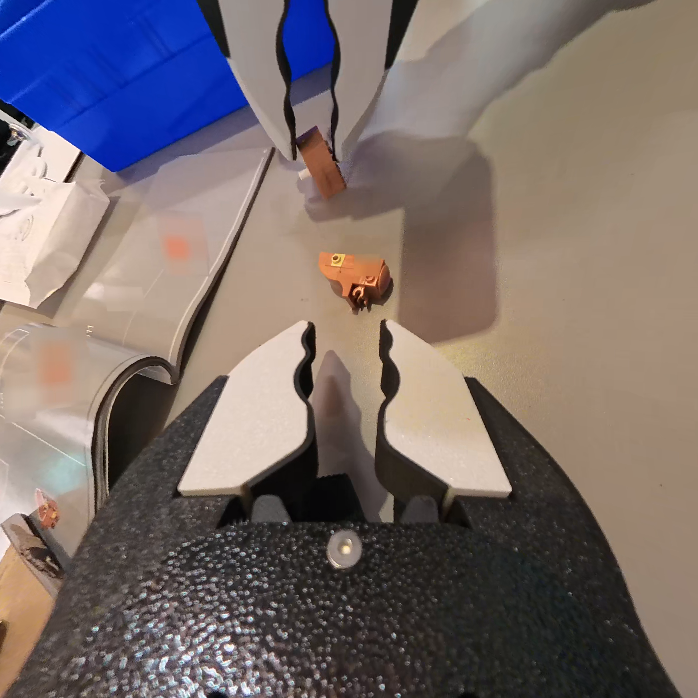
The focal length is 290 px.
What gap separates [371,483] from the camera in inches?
5.33

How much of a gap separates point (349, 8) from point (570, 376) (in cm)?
17.6

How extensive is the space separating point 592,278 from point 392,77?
20.3cm

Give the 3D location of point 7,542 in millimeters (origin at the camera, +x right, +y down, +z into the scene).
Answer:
(-225, 127, 192)

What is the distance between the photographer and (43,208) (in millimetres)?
262

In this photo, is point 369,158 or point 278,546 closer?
point 278,546

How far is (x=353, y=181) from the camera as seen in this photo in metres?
0.197

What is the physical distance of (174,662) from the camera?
38mm

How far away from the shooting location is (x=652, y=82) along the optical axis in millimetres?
150

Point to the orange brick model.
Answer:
[353, 277]

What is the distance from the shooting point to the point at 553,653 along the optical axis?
0.039 m

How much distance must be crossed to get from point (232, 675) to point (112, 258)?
0.309m

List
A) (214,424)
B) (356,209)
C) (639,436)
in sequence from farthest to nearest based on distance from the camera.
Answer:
(356,209), (639,436), (214,424)

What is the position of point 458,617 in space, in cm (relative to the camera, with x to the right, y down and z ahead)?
(1.6, 3.8, 4.2)

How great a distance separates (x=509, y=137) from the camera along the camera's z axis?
6.62 inches

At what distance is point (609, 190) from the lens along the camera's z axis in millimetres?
141

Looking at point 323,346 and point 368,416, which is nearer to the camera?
point 368,416

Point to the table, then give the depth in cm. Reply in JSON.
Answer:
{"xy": [548, 377], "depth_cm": 12.6}

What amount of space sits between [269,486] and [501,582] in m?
0.046
